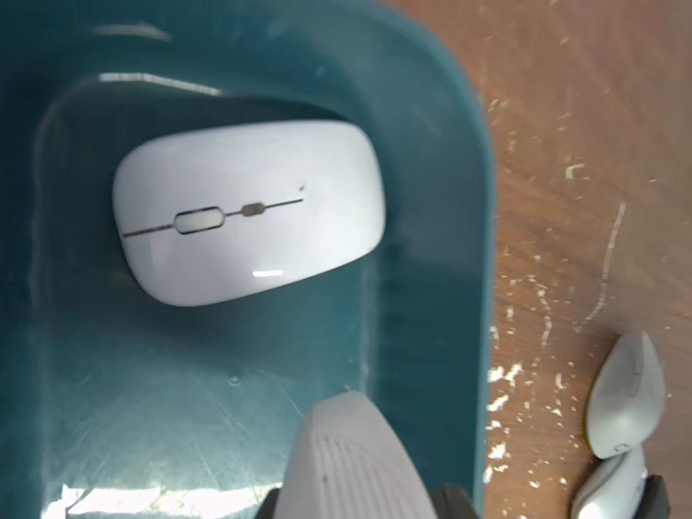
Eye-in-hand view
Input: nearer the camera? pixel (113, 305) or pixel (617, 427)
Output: pixel (113, 305)
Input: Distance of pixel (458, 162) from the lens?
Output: approx. 15.7 cm
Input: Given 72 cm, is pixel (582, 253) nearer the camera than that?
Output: yes
